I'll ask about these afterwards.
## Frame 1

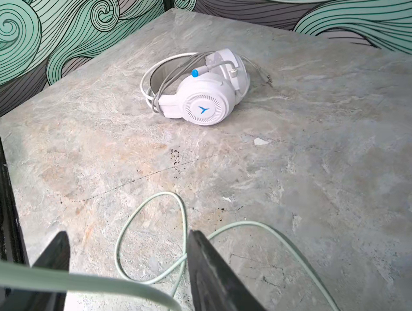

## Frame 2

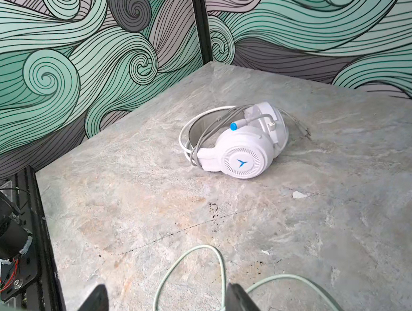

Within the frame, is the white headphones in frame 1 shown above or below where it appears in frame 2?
above
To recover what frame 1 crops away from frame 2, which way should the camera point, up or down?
up
